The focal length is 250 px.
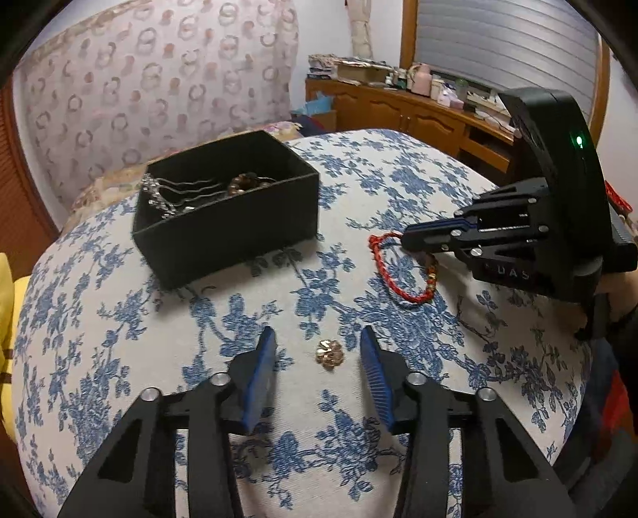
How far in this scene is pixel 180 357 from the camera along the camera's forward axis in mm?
125

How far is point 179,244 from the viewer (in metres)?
0.136

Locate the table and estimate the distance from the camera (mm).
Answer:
(399, 175), 276 mm

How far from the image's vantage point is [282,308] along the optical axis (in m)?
0.152

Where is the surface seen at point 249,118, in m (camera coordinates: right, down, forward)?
(-0.588, -1.295, 1.729)

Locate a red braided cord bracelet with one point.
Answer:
(399, 279)

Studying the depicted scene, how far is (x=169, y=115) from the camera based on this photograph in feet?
4.351

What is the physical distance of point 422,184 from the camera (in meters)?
0.266

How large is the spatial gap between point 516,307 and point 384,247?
0.126m

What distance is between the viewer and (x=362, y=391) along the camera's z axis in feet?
0.388

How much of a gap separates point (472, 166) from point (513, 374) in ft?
4.518

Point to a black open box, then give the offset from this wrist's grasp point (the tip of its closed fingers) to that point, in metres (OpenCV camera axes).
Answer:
(227, 211), offset (-0.055, -0.071, 0.009)

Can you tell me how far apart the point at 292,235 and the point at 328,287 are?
0.163 feet

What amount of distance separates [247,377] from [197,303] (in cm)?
9.1

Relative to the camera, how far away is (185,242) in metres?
0.138

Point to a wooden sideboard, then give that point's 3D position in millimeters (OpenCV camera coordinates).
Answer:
[419,116], at (584, -900, 1128)

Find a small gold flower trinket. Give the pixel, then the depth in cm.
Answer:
(329, 353), 12.9 cm

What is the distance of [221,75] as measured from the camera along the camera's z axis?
1339 mm

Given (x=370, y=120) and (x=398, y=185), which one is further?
(x=370, y=120)

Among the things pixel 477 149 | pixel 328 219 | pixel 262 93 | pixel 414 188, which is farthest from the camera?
pixel 262 93

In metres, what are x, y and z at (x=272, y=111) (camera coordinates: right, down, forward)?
(-0.400, -1.394, 1.785)

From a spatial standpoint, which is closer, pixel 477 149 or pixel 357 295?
pixel 357 295
